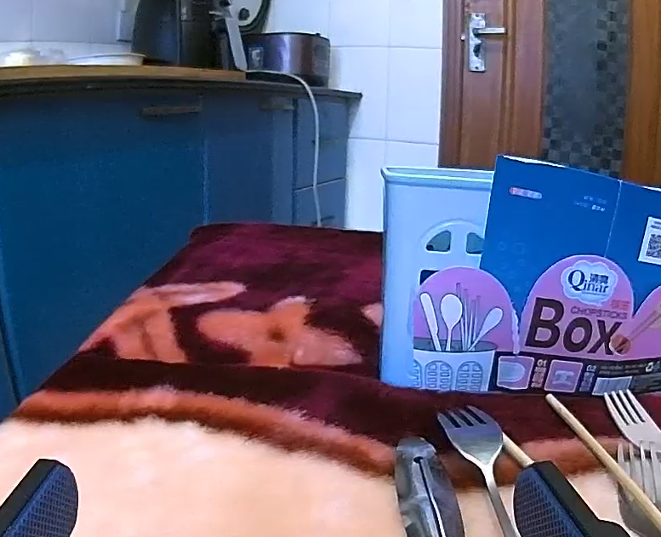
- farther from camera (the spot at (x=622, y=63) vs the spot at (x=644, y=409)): The spot at (x=622, y=63)
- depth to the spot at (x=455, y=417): 0.23 metres
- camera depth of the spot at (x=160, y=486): 0.18 metres
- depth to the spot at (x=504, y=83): 1.39 metres
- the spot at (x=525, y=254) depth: 0.24 metres
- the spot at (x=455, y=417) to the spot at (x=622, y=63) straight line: 1.45 metres
